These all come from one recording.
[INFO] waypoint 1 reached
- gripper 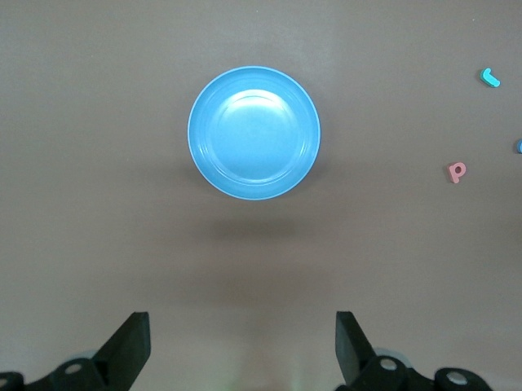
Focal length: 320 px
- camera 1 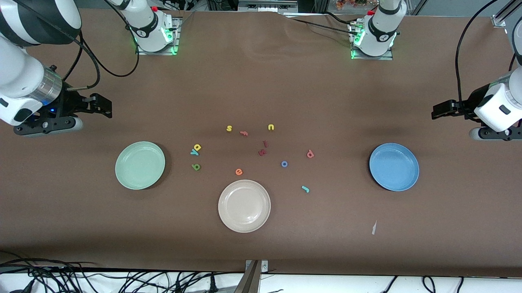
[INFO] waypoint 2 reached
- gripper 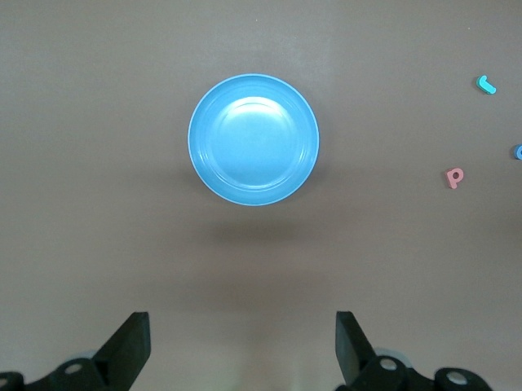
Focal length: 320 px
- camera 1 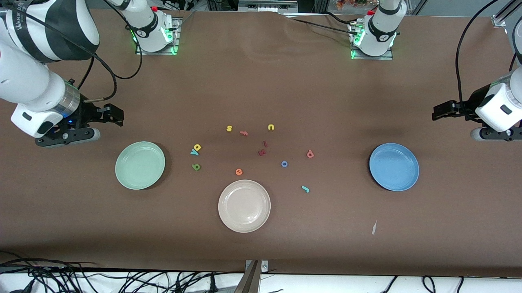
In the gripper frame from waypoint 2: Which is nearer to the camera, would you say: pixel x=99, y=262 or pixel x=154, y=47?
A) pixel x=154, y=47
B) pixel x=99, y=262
A
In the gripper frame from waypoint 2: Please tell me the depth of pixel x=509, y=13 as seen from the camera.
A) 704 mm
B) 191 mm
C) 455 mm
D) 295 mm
C
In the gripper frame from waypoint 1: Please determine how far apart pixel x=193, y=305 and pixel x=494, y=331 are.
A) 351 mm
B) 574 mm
B
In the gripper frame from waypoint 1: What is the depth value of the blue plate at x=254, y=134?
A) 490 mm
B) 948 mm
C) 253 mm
A
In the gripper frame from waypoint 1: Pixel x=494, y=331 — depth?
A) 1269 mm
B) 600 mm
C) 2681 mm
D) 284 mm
B
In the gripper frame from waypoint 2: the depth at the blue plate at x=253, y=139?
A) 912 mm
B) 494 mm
B
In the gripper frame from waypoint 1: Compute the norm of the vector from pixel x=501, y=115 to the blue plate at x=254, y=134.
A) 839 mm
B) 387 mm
B
